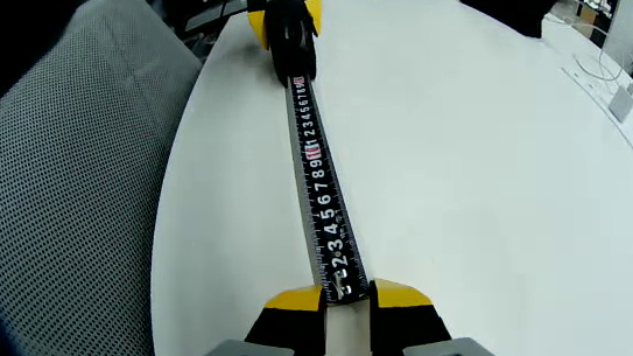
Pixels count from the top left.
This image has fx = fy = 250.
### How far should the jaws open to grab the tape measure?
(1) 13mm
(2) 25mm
(2)

